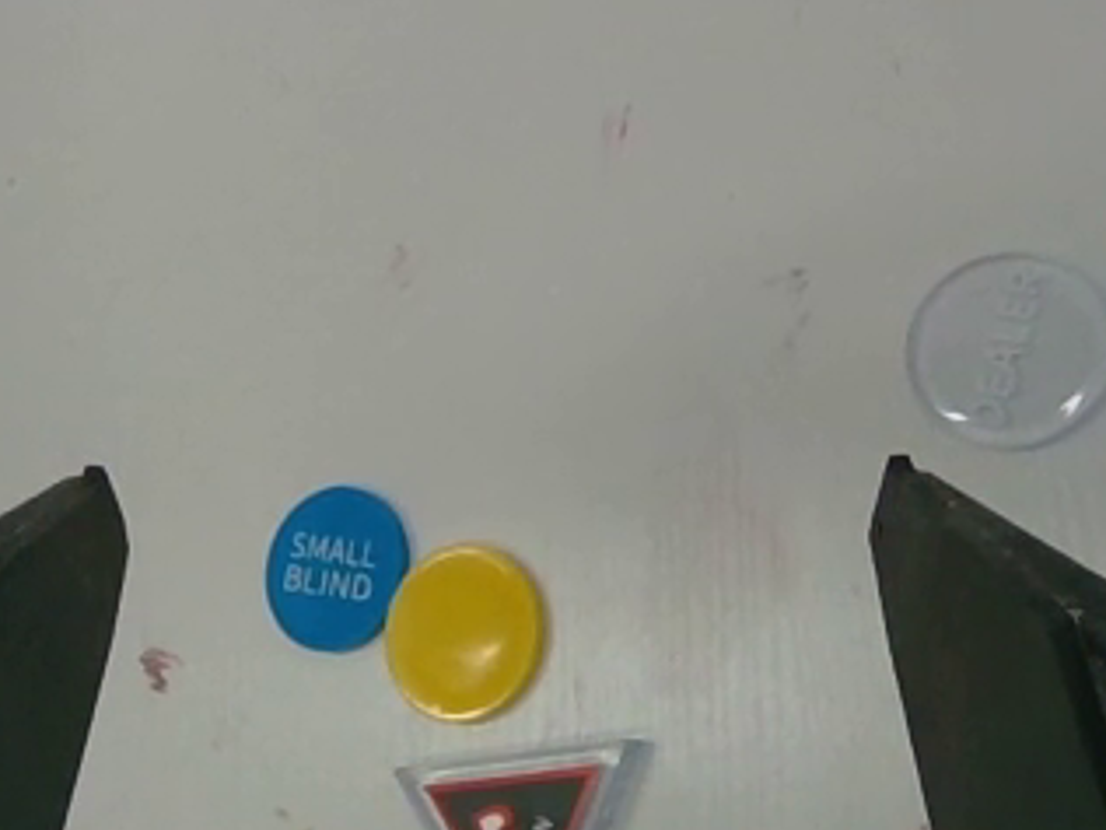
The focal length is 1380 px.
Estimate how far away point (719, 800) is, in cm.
34.7
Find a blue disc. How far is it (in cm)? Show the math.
Location: (334, 569)
Edges: (301, 646), (368, 492)
Size in pixels = sqrt((368 - 301)^2 + (646 - 492)^2) = 168 px
Actual size ≈ 5.0 cm
Depth = focal length * actual size / size in pixels = 1380 * 5.0 / 168 = 41.1 cm
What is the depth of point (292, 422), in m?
0.446
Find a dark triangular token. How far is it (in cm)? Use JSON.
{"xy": [519, 817], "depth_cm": 36.2}
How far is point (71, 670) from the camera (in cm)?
13.3
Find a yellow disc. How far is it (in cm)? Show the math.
Location: (470, 632)
Edges: (465, 544), (465, 723)
Size in pixels = 723 - 544 = 179 px
Actual size ≈ 5.0 cm
Depth = focal length * actual size / size in pixels = 1380 * 5.0 / 179 = 38.5 cm
